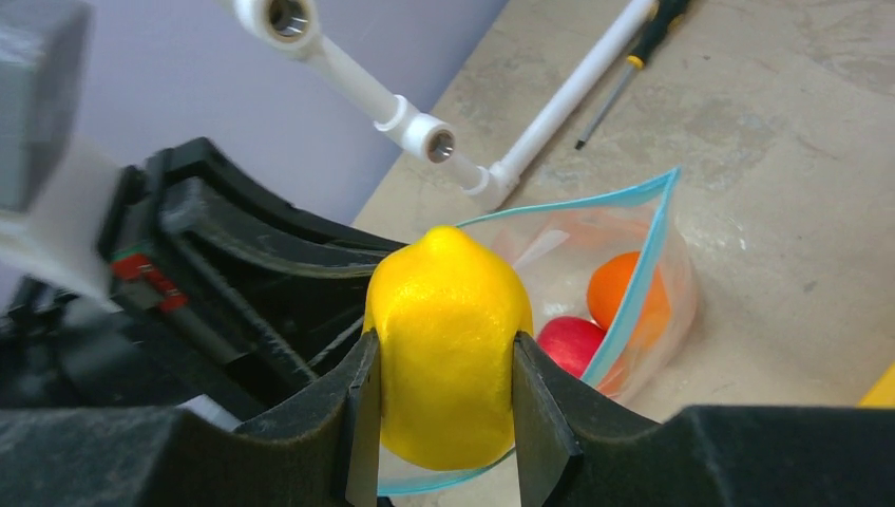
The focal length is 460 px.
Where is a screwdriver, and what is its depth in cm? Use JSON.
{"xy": [660, 25], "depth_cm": 43.9}
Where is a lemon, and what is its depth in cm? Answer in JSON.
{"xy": [449, 306], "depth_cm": 13.3}
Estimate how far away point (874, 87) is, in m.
0.34
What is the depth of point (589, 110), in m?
0.48
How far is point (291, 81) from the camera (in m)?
0.53
